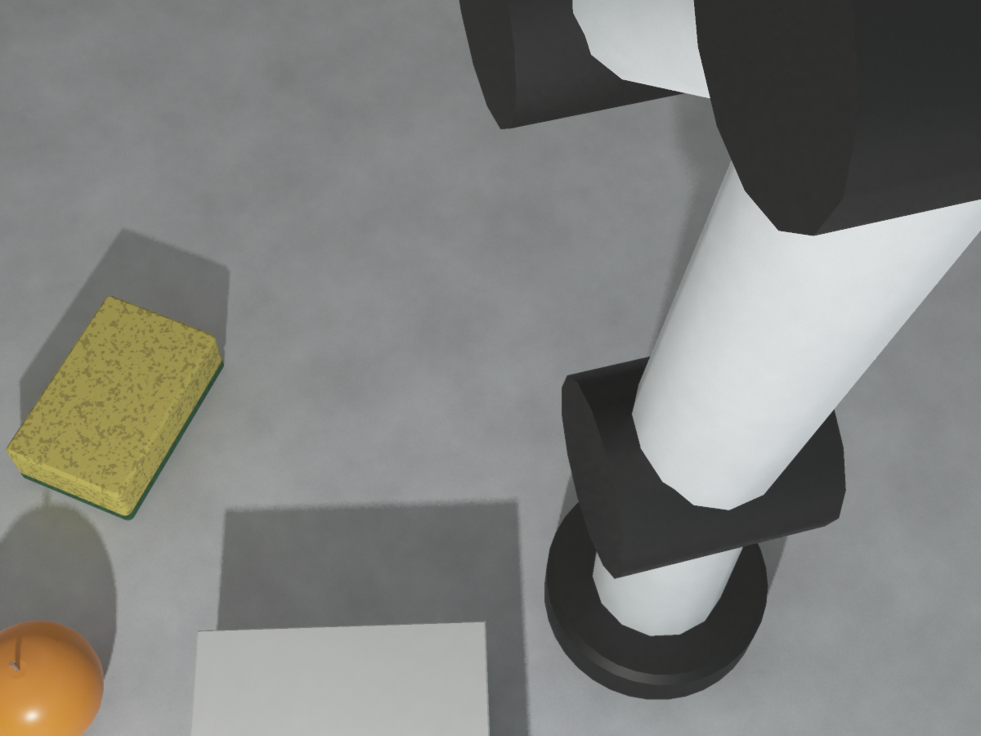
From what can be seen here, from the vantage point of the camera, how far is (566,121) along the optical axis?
0.924 meters

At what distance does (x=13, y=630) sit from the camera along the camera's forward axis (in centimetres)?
69.3

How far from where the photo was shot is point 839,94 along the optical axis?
0.871ft

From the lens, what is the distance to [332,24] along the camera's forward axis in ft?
3.164

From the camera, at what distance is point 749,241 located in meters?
0.379

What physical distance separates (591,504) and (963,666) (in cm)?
26.9

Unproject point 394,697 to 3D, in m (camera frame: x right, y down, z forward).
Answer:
(-0.047, 0.161, 0.678)

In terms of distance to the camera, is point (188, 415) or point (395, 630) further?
point (188, 415)

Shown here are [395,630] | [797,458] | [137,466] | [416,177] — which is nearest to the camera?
[797,458]

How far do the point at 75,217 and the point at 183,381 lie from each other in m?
0.168

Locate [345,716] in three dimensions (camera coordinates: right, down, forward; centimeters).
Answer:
(-7.0, 16.9, 67.3)

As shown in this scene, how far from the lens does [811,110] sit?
0.280m

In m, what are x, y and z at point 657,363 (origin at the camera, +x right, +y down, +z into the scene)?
(0.061, -0.002, 0.504)

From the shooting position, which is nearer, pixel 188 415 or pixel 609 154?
pixel 188 415

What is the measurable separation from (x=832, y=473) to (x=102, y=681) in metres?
0.383

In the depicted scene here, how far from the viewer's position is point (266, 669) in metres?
0.684

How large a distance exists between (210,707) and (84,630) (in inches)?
4.48

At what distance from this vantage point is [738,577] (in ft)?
2.396

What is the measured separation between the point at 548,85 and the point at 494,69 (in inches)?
1.27

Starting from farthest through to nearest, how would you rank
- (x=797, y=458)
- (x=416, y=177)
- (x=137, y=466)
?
(x=416, y=177) > (x=137, y=466) > (x=797, y=458)

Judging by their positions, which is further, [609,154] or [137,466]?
[609,154]

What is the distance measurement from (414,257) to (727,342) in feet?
1.515

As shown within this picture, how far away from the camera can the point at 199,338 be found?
799mm
